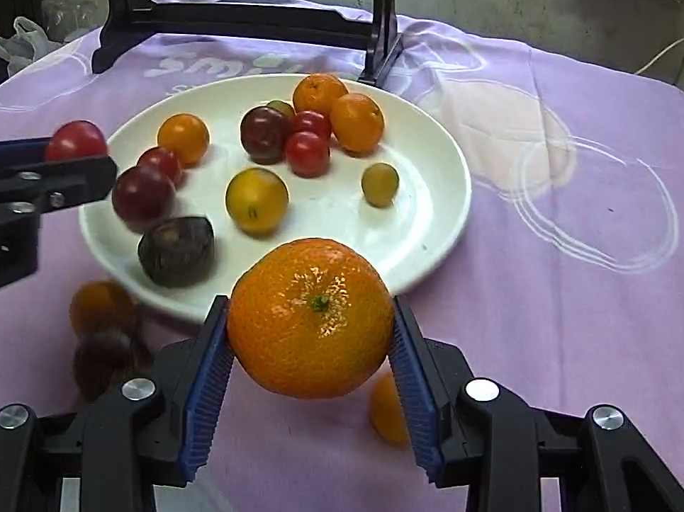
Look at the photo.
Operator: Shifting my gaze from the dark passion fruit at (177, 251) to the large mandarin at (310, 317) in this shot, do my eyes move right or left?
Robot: right
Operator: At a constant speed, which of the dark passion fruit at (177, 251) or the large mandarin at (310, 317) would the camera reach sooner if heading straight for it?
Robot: the large mandarin
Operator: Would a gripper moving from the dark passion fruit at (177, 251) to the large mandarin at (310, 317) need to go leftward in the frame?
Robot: no
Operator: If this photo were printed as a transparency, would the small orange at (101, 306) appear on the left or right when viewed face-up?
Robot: left
